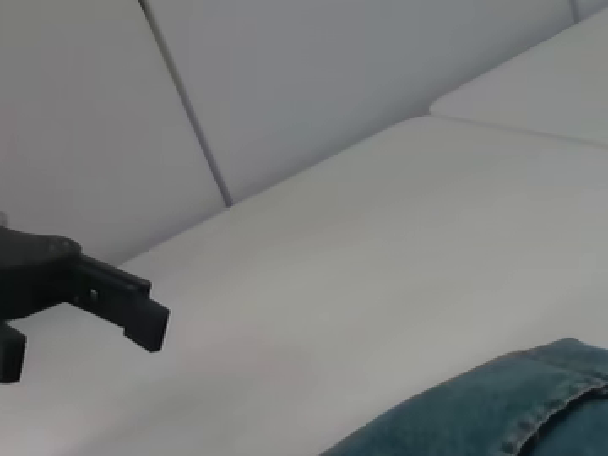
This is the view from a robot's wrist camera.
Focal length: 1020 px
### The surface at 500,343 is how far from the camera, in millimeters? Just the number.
533

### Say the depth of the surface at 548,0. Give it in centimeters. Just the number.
97.3

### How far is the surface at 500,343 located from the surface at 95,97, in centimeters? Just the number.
43.8

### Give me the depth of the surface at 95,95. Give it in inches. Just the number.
32.8

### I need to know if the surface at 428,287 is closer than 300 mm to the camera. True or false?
false

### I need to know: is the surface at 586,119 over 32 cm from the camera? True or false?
true

